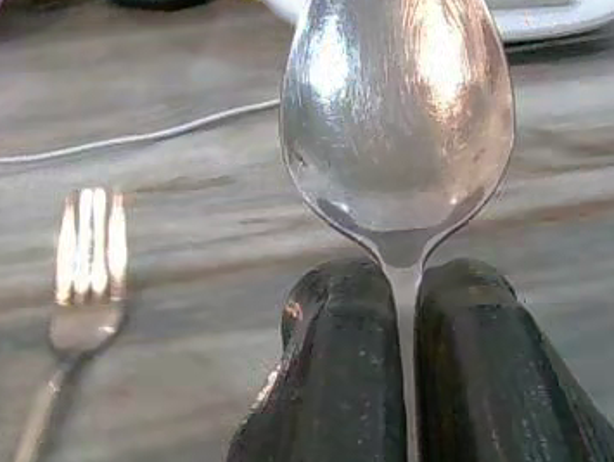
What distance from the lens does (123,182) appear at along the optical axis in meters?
0.329

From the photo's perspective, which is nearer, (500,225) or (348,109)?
(348,109)

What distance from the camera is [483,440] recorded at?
0.061 meters

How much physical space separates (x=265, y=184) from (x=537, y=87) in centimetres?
17.0

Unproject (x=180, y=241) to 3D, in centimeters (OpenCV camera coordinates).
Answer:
(-4.9, 0.4, 27.9)

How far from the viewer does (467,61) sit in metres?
0.119

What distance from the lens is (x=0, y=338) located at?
0.237 metres

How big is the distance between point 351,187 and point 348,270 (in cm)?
1.9

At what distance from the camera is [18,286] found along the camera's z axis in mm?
263

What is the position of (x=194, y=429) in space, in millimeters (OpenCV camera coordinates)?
(-31, 55, 192)

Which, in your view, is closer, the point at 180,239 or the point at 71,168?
the point at 180,239

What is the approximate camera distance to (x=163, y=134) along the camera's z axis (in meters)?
0.370

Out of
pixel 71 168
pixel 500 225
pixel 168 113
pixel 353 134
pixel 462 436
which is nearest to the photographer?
pixel 462 436

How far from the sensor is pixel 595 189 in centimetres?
27.9

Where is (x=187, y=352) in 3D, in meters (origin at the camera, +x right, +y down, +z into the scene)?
(-0.037, 0.038, 0.221)

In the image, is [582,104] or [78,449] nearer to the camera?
[78,449]

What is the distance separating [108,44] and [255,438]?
508 millimetres

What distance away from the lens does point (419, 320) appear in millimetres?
94

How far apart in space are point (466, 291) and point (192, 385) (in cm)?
13.6

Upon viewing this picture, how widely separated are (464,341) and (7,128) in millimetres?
383

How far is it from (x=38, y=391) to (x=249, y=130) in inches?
7.47

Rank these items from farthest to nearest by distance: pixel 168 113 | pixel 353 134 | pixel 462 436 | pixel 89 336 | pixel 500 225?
1. pixel 168 113
2. pixel 500 225
3. pixel 89 336
4. pixel 353 134
5. pixel 462 436

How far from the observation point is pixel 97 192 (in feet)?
0.958
